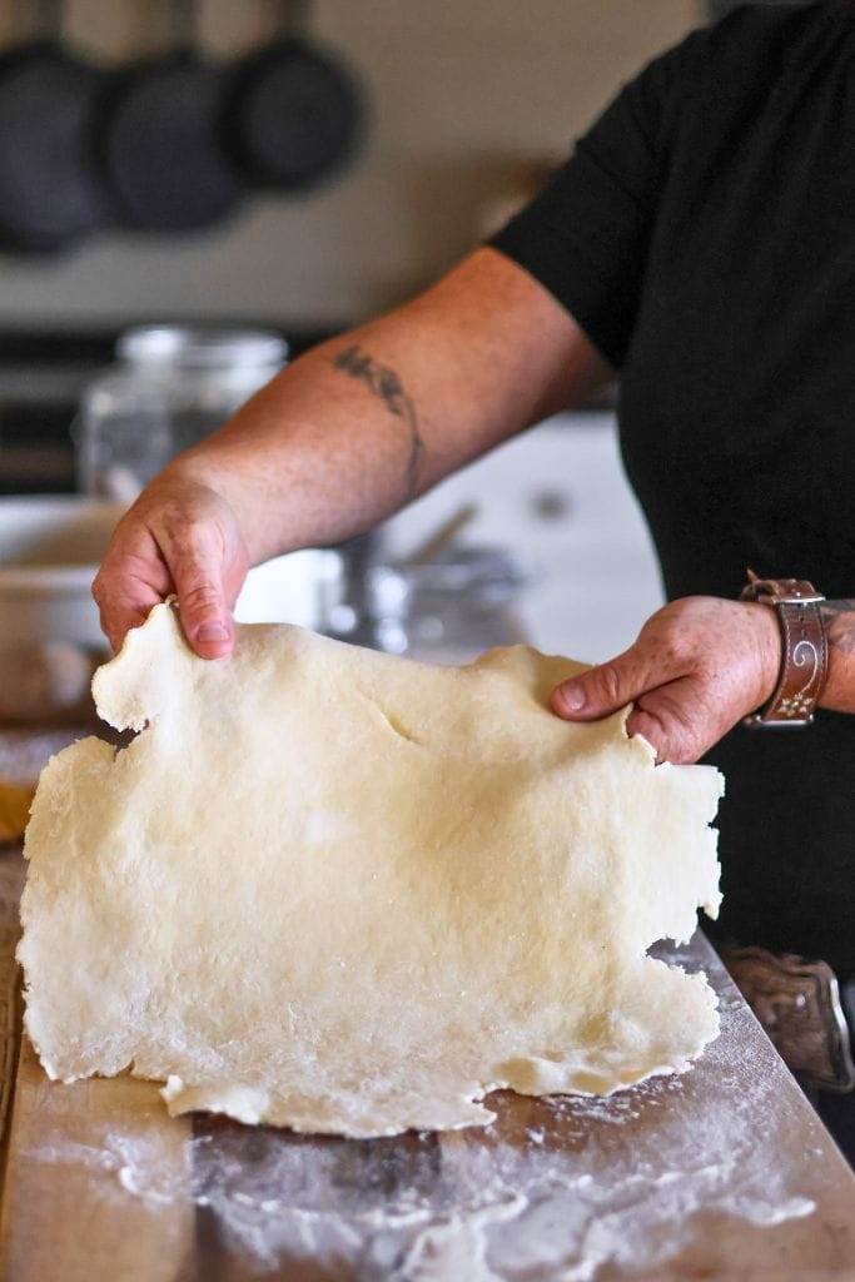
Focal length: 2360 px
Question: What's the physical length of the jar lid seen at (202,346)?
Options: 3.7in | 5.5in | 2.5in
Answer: 5.5in

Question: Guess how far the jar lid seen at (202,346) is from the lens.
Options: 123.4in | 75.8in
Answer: 75.8in

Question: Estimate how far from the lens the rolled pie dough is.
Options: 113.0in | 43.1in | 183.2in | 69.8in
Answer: 43.1in

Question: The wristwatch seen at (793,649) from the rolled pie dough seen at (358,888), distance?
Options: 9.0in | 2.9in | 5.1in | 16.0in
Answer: 9.0in

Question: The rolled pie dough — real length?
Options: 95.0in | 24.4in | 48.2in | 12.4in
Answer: 12.4in

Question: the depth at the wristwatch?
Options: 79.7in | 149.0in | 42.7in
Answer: 42.7in

